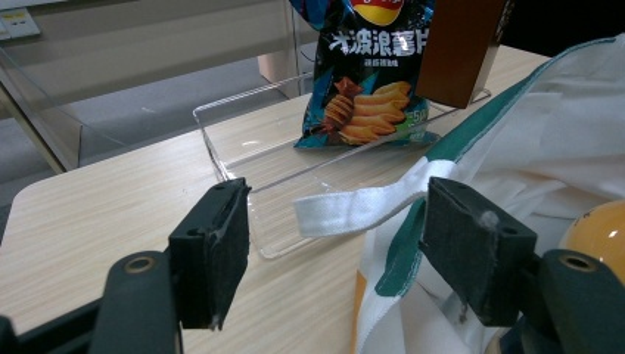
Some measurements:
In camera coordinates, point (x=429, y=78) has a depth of 29.2 centimetres.
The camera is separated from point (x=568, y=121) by 22.7 centimetres.
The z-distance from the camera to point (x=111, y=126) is 176.0 centimetres.
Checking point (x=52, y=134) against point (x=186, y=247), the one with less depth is point (x=186, y=247).
